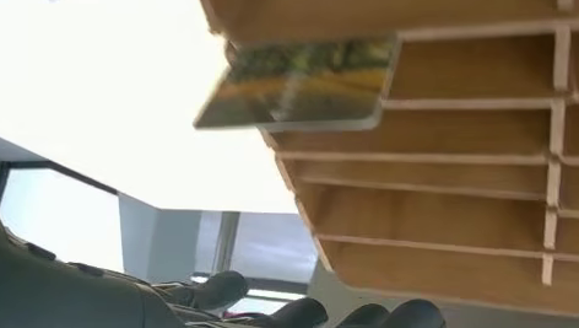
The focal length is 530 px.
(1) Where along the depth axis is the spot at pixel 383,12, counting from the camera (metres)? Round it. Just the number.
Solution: 0.15
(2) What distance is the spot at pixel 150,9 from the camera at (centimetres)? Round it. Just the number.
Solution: 31
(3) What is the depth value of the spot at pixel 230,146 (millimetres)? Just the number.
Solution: 514
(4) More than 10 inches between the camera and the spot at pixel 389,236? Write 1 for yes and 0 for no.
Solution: 0
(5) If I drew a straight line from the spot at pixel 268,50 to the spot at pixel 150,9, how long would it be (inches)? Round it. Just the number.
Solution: 7
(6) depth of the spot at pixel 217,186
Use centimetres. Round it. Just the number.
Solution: 66
